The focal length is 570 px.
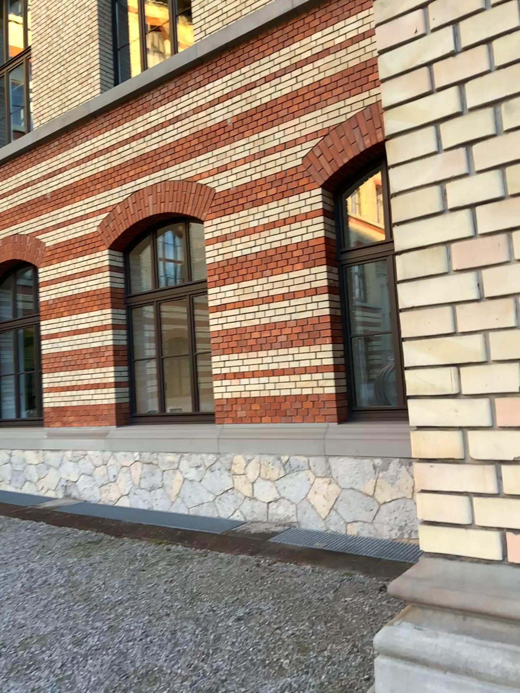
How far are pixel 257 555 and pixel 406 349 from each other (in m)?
3.84

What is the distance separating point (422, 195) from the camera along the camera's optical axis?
133cm

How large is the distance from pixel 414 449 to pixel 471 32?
0.94 meters

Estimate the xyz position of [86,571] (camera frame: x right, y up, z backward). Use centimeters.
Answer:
(-139, -188, -464)

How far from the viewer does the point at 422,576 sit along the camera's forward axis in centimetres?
128

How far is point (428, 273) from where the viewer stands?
1.32 metres

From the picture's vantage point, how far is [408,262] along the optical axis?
1348mm

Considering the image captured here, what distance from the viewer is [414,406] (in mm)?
1314

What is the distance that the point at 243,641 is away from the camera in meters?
3.30

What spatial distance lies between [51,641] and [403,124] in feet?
11.4

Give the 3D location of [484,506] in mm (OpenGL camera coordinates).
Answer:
(484, -358, -1229)

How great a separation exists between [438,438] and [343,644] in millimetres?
2412

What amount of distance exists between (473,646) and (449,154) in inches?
41.1

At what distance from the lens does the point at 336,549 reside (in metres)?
4.44

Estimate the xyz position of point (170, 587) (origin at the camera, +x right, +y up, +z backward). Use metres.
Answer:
(-0.64, -1.82, -4.19)

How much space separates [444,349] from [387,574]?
132 inches

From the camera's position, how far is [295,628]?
343cm

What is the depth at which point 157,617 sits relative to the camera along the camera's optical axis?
3.70 m
